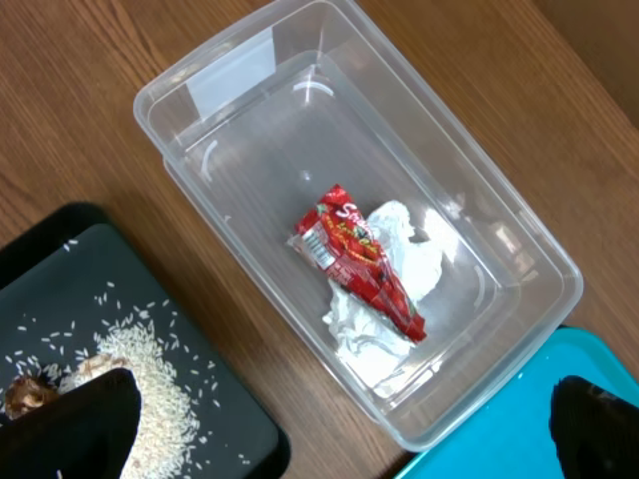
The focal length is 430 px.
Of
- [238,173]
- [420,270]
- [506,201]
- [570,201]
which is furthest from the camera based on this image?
[570,201]

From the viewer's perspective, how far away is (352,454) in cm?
37.7

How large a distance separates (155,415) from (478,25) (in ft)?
1.637

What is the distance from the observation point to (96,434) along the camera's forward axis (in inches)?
3.25

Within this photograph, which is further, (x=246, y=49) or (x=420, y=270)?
(x=420, y=270)

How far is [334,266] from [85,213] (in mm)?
217

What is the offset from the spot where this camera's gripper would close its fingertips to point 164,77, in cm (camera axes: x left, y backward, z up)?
(11.3, -21.2, 14.7)

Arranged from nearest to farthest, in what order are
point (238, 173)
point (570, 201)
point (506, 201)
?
1. point (506, 201)
2. point (238, 173)
3. point (570, 201)

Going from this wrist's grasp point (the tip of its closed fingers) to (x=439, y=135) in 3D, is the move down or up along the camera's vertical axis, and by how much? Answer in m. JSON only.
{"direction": "up", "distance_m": 0.119}

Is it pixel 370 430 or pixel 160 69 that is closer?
pixel 370 430

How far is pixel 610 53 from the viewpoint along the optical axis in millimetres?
438

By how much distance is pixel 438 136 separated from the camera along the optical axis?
350mm

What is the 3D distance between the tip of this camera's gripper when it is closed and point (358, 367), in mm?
297

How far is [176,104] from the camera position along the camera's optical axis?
0.330 metres

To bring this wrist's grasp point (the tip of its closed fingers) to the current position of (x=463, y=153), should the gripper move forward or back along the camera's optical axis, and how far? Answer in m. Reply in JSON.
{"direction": "forward", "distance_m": 0.241}

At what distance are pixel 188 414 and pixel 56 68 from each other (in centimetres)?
33.4

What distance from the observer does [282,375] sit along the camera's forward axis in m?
0.383

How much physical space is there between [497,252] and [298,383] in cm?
21.8

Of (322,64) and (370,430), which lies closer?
(370,430)

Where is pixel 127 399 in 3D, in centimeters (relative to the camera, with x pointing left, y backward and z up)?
(4.1, -9.4, -3.4)

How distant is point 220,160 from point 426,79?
227 millimetres

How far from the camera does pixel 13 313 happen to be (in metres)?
0.370

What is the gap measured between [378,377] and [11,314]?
31.3cm

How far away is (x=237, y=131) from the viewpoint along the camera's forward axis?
41.0cm

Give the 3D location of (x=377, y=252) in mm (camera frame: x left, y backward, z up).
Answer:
(-45, -329, -10)

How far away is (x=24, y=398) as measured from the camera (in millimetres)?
339

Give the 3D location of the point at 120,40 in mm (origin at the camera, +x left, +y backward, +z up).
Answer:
(188, -421, 189)
